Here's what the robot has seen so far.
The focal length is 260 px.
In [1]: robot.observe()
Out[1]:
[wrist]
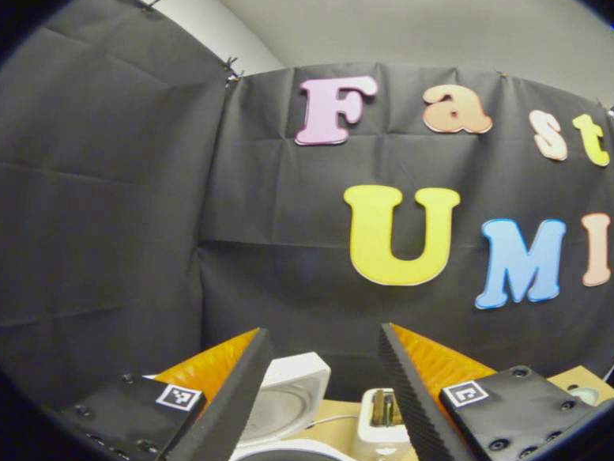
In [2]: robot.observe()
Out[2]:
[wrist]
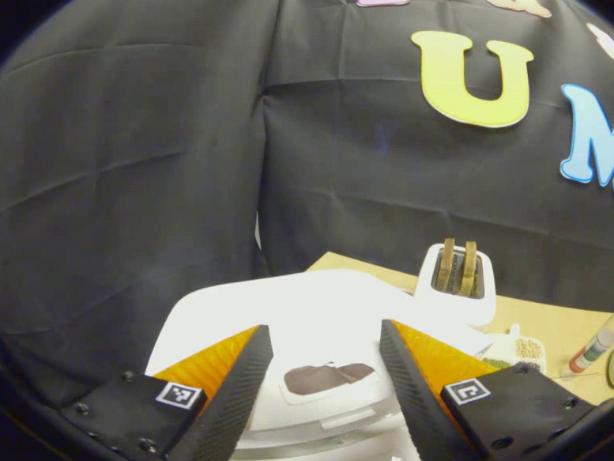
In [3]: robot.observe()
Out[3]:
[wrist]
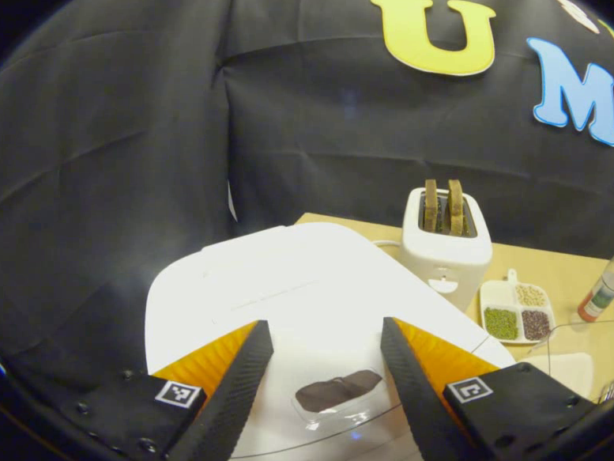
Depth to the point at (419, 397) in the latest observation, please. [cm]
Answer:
7.1 centimeters
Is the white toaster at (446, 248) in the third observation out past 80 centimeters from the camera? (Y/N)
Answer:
N
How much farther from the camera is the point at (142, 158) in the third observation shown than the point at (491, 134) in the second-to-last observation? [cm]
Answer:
9.1 centimeters
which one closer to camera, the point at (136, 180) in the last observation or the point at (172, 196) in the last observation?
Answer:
the point at (136, 180) in the last observation
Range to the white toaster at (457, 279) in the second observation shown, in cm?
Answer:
37.6 centimeters
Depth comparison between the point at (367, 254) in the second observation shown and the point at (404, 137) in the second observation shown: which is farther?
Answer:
the point at (367, 254) in the second observation shown
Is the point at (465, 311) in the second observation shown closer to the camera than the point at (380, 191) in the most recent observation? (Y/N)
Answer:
Y
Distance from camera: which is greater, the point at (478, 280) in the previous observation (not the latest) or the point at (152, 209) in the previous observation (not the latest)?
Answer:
the point at (152, 209) in the previous observation (not the latest)
